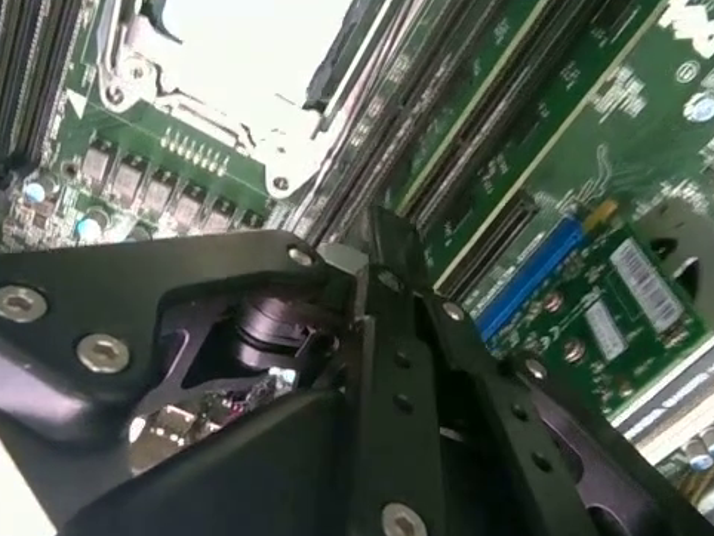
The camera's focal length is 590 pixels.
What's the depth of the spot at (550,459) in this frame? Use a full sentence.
The z-distance from the camera to the spot at (550,459) is 87 mm.
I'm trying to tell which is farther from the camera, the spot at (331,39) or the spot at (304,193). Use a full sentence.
Of the spot at (331,39) and the spot at (304,193), the camera is farther from the spot at (304,193).
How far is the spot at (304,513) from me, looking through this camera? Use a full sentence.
The spot at (304,513) appears at a camera distance of 67 mm.
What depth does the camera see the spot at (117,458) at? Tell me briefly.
The spot at (117,458) sits 70 mm from the camera.
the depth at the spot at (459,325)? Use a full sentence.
The distance from the camera to the spot at (459,325) is 126 mm.
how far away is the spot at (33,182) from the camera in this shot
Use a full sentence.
Measured from the camera, the spot at (33,182) is 183 mm away.
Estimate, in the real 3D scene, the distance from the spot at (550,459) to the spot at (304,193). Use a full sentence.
The distance of the spot at (550,459) from the spot at (304,193) is about 122 mm.
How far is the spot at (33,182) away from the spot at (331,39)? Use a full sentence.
The spot at (33,182) and the spot at (331,39) are 105 mm apart.
